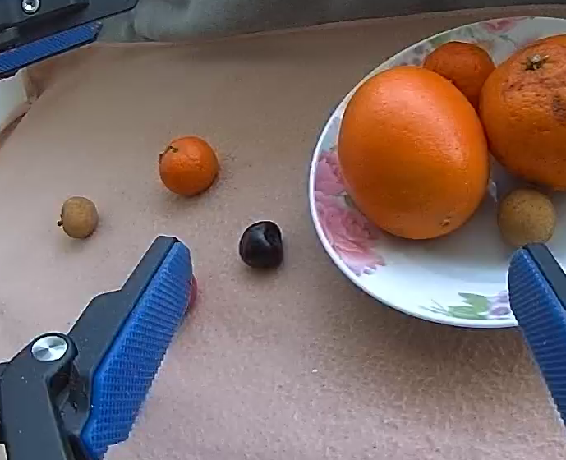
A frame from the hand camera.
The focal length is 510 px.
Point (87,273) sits 32.0 centimeters from the camera.
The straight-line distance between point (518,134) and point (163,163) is 21.0 centimeters.
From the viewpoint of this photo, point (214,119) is 35.6 centimeters away.
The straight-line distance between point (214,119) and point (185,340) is 16.9 centimeters.
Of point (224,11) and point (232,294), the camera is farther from point (224,11).
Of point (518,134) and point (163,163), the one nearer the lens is point (518,134).
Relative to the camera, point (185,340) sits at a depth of 25.6 centimeters.
